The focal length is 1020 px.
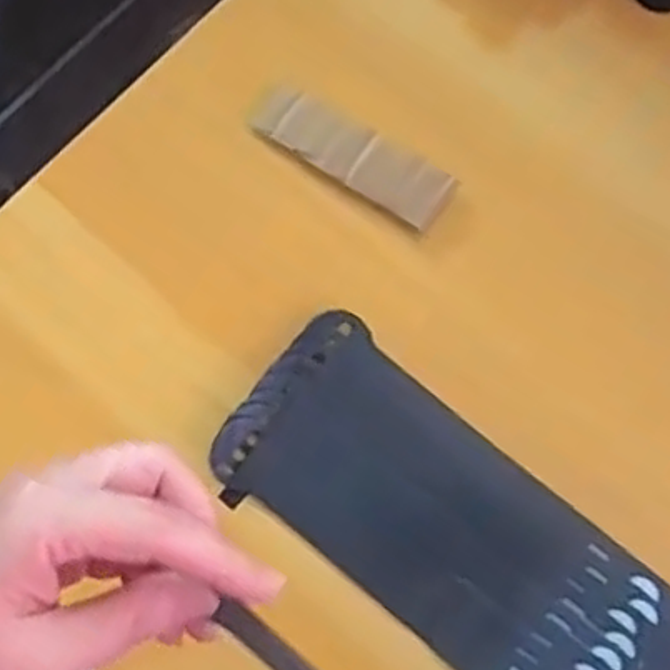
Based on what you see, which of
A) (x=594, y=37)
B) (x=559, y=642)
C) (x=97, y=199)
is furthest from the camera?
(x=594, y=37)

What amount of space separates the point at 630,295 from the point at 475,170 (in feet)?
0.273

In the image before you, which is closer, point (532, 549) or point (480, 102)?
point (532, 549)

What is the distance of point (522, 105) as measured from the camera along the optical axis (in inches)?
18.22

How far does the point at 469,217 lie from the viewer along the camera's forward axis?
0.436 meters

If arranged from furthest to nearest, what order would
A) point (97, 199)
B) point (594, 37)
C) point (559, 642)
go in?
1. point (594, 37)
2. point (97, 199)
3. point (559, 642)

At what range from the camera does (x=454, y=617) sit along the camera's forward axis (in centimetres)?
38.3

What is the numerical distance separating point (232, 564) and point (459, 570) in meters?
0.115

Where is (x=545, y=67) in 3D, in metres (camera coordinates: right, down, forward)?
(0.096, -0.123, 0.470)

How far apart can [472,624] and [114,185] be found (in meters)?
0.227

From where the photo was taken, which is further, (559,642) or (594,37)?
(594,37)

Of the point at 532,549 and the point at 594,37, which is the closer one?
the point at 532,549

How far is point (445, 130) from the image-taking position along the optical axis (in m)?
0.449

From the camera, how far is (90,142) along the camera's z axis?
0.435 m

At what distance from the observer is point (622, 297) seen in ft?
1.400

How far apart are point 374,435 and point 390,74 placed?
16.4 centimetres

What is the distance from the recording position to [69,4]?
1.096 meters

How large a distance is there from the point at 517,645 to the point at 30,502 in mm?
186

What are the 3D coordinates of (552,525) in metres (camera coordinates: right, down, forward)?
(0.081, 0.071, 0.391)

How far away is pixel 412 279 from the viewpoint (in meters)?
0.422

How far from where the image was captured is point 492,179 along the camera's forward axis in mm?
445

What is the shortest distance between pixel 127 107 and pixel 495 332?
0.185 m

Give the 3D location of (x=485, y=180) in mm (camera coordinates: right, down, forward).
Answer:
(65, -67, 443)
